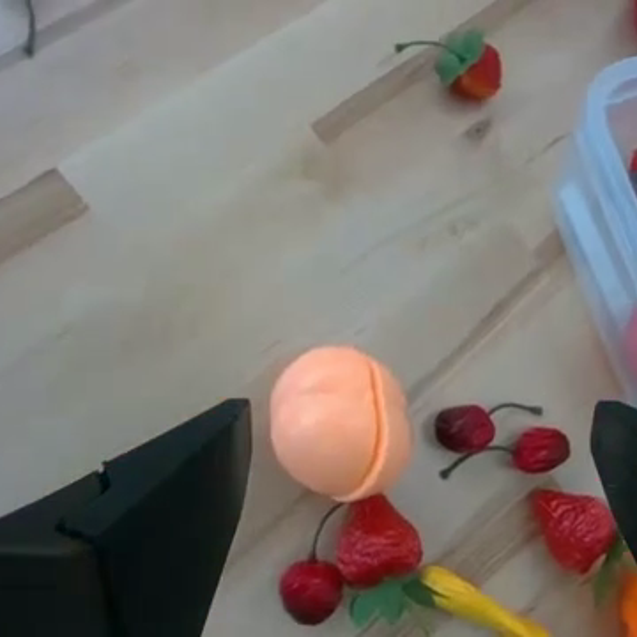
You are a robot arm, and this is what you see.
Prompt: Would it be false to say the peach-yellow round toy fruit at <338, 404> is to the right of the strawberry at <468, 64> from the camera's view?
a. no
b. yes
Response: b

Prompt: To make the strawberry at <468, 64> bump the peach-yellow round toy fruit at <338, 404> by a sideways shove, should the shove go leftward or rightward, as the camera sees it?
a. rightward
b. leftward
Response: b

